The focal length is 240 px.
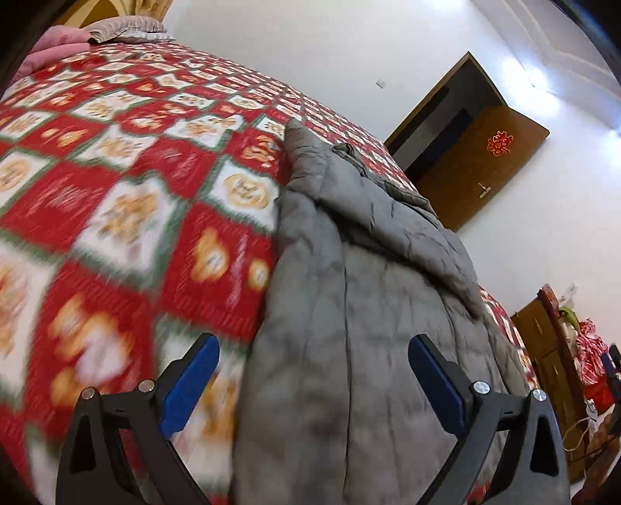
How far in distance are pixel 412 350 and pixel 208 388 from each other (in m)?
0.105

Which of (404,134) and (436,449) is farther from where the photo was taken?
(404,134)

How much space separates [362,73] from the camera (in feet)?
5.673

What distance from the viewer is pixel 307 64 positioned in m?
1.660

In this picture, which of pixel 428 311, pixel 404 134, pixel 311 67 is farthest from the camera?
pixel 404 134

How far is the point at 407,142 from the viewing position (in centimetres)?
373.2

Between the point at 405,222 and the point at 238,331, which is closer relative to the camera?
the point at 238,331

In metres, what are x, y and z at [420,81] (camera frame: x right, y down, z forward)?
(1.072, -1.722, 1.730)

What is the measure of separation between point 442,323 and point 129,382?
29.7 cm

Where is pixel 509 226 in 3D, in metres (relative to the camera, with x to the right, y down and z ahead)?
(1.785, -0.271, 1.595)

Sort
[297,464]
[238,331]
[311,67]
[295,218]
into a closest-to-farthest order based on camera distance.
[297,464] < [238,331] < [295,218] < [311,67]

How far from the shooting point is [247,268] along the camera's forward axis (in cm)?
16.6

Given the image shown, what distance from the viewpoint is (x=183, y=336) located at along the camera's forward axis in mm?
110

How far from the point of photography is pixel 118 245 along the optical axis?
0.114m

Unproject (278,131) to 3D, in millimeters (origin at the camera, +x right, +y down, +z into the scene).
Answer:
(-60, -225, 402)

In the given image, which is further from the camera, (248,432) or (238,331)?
(238,331)

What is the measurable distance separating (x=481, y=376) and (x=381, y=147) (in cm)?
114.7

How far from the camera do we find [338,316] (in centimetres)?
16.3

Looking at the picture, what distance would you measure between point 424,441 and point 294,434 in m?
0.130

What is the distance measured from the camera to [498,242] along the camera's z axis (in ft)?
5.479

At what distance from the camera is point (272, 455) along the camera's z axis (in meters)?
0.087

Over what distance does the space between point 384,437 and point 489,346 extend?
307mm

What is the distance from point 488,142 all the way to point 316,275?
2855 millimetres
